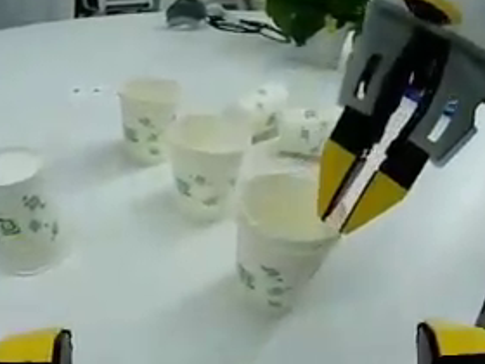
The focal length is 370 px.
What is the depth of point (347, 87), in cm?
20.2
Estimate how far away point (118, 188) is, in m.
0.371
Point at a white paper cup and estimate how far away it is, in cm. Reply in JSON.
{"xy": [286, 240], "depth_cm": 21.7}
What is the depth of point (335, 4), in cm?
77.9
